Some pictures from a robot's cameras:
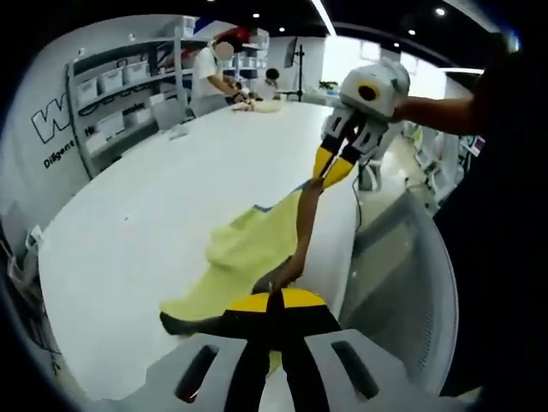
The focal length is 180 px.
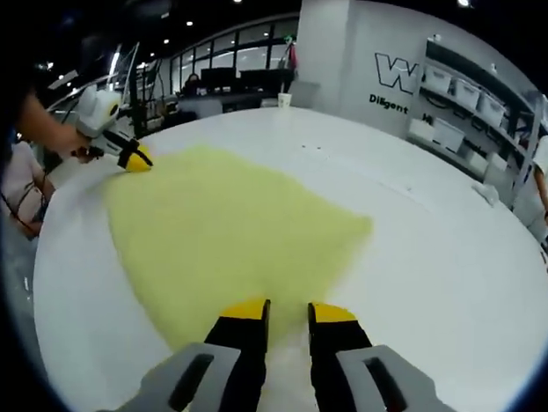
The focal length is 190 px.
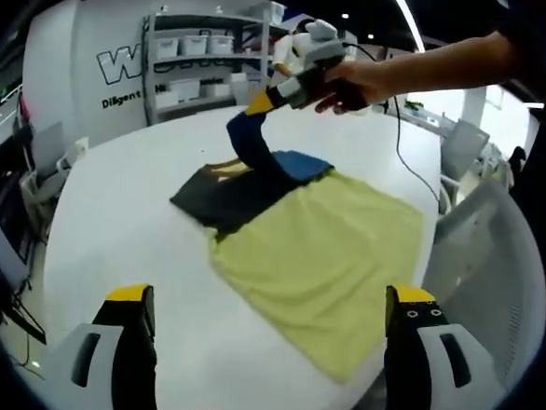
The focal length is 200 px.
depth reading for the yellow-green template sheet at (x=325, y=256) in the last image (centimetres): 25
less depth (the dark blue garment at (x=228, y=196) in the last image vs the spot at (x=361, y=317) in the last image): spot at (x=361, y=317) in the last image
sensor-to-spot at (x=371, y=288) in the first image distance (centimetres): 27
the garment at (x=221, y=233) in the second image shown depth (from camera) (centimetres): 17
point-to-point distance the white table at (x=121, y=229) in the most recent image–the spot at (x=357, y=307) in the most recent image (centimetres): 37
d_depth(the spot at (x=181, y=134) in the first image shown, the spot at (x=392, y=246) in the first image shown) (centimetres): 62
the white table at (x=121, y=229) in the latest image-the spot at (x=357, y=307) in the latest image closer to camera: spot at (x=357, y=307) in the latest image
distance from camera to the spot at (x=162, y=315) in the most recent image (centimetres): 17
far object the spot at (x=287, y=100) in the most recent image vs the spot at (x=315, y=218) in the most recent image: spot at (x=315, y=218) in the most recent image
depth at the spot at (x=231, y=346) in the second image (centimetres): 6
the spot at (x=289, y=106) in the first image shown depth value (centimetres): 152
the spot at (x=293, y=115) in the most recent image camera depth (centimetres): 100
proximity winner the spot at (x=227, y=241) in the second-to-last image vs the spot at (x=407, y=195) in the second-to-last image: spot at (x=227, y=241) in the second-to-last image
